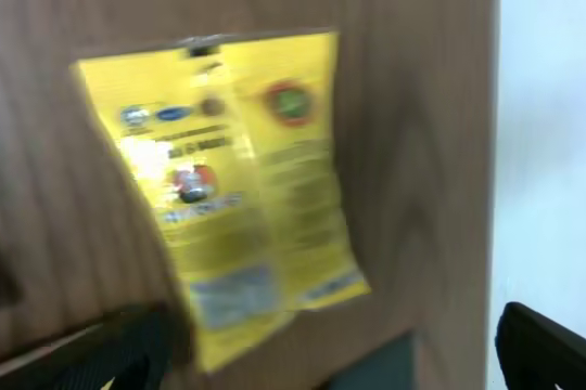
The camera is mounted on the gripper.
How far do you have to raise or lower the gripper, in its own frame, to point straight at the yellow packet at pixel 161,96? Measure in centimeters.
Looks like 4.3 centimeters up.
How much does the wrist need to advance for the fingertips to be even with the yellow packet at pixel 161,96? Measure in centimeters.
Around 9.1 centimeters to go.
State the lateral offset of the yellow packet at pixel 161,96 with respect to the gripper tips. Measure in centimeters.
I'd say 7.6 centimeters left.
